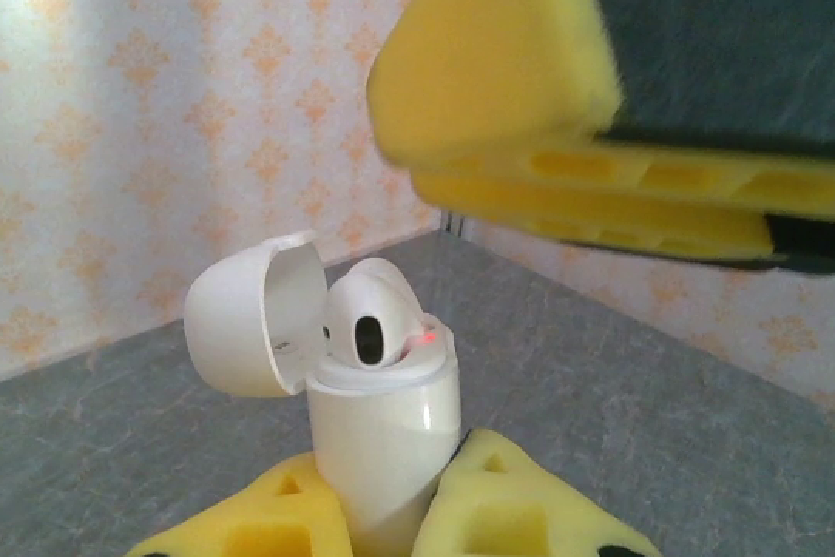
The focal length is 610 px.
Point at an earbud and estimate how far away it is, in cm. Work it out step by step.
Pixel: (374, 315)
Endpoints: (341, 278), (396, 360)
Span in the image = √((396 − 341)² + (360 − 278)²) = 99 px
True span ≈ 1.3 cm
Depth = focal length × true span / span in the image = 610 × 1.3 / 99 = 8.0 cm
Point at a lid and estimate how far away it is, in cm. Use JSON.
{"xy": [253, 307], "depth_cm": 7.4}
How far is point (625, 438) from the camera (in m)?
0.57
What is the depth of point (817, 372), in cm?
67.5
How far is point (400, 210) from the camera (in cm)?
91.6
